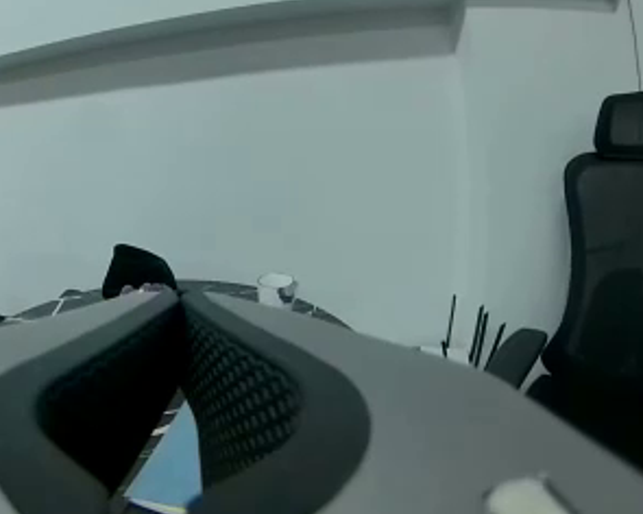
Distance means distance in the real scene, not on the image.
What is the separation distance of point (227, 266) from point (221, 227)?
0.130 m

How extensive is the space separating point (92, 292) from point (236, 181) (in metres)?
0.525

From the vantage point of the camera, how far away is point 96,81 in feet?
2.536

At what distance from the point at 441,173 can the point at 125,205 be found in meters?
0.998

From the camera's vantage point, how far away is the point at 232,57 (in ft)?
2.705

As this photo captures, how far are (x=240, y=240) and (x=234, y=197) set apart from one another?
0.139 metres

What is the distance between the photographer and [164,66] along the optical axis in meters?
0.798

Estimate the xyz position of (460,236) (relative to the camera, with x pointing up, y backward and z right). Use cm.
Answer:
(4.8, -111.1, 43.9)

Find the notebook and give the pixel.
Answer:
(166, 462)

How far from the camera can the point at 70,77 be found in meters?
0.748

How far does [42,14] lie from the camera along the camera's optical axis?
54.1 centimetres

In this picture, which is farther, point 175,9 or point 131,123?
point 131,123

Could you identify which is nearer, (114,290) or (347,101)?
(114,290)

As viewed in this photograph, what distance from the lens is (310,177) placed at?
3.217 ft

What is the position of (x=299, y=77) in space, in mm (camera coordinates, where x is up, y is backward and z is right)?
(508, -877, -36)

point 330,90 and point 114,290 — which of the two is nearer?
point 114,290

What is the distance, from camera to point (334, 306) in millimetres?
1134

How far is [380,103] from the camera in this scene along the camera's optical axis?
938 millimetres
